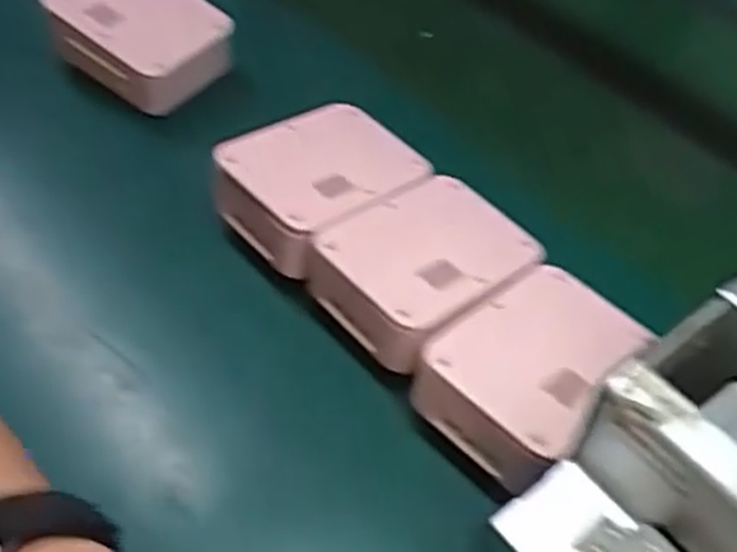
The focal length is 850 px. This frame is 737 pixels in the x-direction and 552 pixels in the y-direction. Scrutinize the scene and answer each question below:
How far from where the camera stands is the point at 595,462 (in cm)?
40.7

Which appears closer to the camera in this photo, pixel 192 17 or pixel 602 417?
pixel 602 417

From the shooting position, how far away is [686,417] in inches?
13.93

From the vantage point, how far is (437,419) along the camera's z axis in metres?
0.479

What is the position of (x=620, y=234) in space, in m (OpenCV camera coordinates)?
(0.226, -0.037, 0.753)

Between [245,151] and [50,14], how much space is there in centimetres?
24.1

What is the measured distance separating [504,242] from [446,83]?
1.295ft

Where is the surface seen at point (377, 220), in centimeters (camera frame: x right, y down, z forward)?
(0.6, -3.6, 54.3)

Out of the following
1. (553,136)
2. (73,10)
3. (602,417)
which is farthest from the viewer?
(553,136)

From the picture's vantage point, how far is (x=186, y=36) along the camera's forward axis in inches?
26.05

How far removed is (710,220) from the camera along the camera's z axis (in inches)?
27.81

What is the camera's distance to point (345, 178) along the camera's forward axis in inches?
22.35

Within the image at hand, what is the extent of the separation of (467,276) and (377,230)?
0.065m

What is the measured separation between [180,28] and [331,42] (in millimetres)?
256

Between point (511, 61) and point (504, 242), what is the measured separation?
1.149ft

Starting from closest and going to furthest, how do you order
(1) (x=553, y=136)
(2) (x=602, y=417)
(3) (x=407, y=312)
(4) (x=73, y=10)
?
(2) (x=602, y=417) < (3) (x=407, y=312) < (4) (x=73, y=10) < (1) (x=553, y=136)

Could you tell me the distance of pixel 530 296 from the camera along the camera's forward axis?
0.517 metres

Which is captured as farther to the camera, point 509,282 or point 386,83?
point 386,83

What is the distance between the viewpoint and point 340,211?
21.60 inches

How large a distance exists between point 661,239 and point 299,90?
16.08 inches

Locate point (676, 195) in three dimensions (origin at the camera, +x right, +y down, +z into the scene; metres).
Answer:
(0.269, -0.071, 0.732)

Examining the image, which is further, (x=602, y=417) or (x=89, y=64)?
(x=89, y=64)

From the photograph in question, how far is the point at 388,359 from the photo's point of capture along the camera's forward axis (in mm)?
512
